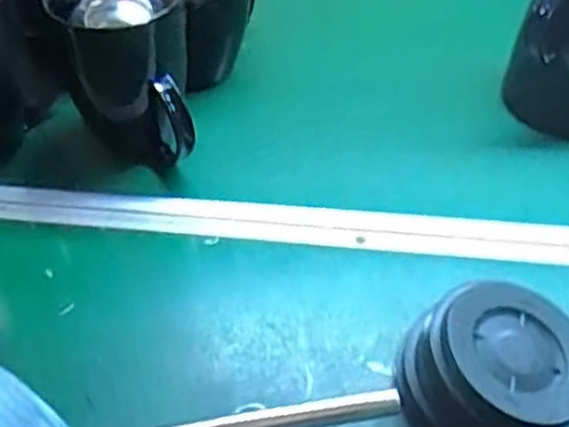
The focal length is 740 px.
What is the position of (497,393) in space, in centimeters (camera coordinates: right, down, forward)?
(14.8, 12.5, 53.7)

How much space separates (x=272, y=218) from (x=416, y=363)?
8.00 inches

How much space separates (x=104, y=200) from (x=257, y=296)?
0.190 m

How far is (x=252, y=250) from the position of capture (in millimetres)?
705

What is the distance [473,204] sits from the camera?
0.901m

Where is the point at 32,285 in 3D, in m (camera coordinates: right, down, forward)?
(-0.229, 0.066, 0.659)

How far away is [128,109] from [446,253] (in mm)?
348

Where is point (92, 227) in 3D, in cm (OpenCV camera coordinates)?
(-19.1, 1.4, 72.0)

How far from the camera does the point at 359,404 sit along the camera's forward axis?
526mm

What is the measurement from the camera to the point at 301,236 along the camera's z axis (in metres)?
0.715

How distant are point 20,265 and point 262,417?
293 millimetres

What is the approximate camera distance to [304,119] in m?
0.970

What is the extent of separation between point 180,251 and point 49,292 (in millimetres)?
127

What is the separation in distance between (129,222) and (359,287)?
0.766ft

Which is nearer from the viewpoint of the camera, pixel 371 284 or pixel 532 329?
pixel 532 329

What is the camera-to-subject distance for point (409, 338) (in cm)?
60.8

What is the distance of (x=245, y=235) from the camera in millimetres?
720

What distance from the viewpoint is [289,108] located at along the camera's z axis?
0.972 m

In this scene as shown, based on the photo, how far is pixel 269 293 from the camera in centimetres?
66.4
